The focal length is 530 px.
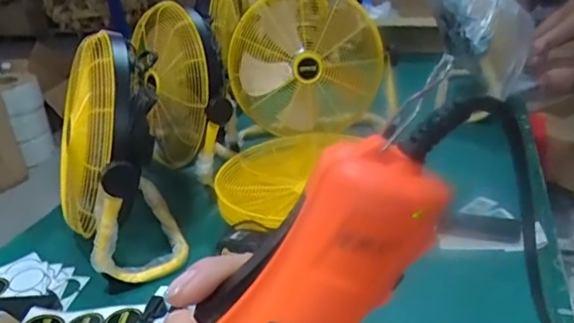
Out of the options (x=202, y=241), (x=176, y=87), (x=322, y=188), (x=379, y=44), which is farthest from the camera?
(x=379, y=44)

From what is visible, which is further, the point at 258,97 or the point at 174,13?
the point at 258,97

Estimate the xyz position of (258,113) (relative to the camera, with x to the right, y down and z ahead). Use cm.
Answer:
(-8.3, -14.1, 159.5)

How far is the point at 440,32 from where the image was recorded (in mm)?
1659

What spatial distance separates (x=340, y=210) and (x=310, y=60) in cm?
132.9

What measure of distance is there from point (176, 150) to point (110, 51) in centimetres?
44.9

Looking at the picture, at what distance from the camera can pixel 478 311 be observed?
0.759 meters

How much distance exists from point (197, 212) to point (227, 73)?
0.418m

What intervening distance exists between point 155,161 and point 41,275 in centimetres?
51.0

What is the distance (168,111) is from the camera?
1415 millimetres

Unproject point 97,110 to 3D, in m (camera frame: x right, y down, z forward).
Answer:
(-0.348, -0.094, 0.994)

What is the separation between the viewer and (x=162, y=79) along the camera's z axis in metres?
1.382

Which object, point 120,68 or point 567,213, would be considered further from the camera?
point 567,213

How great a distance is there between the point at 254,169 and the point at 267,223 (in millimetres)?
335

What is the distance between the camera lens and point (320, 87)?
1506mm

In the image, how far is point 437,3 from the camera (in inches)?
62.69

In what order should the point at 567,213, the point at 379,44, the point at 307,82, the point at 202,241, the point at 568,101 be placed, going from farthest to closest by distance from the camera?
1. the point at 568,101
2. the point at 567,213
3. the point at 379,44
4. the point at 307,82
5. the point at 202,241

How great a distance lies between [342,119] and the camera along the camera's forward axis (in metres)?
1.619

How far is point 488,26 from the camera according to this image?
4.484 feet

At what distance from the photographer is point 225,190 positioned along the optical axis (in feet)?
4.259

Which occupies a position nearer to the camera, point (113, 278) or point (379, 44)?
point (113, 278)

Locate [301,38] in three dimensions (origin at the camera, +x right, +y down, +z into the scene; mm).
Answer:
(42, -358, 1570)

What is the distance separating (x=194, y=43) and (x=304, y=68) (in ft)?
1.110
